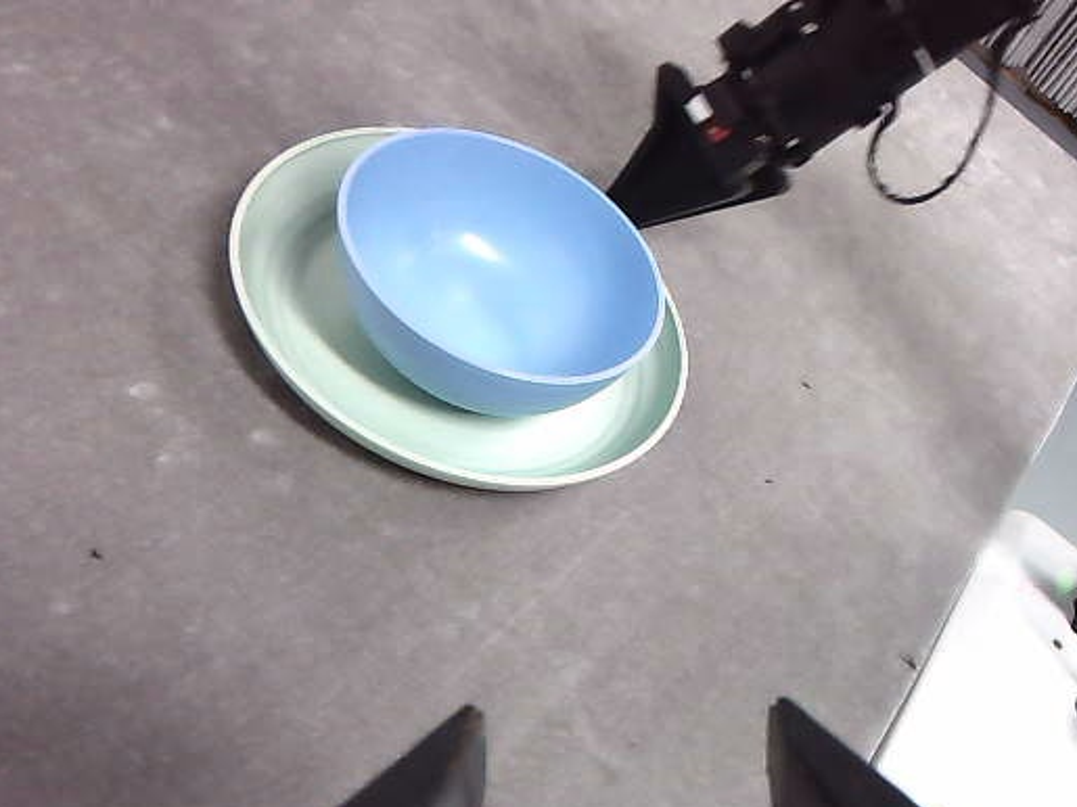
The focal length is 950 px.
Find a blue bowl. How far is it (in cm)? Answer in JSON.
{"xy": [505, 287], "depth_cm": 44.8}
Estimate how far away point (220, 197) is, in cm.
41.2
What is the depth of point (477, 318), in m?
0.436
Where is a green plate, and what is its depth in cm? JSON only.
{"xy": [283, 235], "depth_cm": 39.9}
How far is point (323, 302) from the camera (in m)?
0.403
